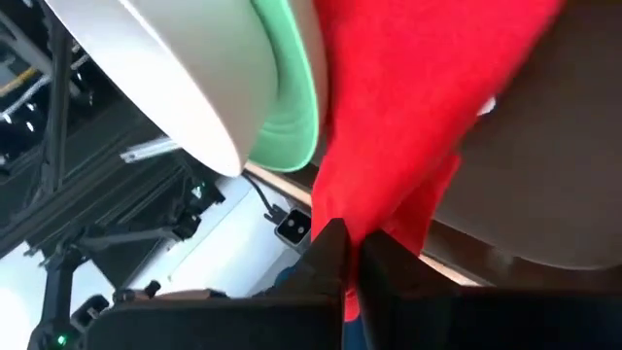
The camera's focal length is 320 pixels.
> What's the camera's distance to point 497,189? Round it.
17 cm.
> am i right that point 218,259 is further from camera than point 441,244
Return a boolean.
True
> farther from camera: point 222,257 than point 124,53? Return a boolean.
True
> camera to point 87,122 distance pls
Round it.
254 cm.
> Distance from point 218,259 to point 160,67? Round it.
322 cm.
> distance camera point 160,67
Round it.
26 cm.
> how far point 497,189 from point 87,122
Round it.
311 cm.
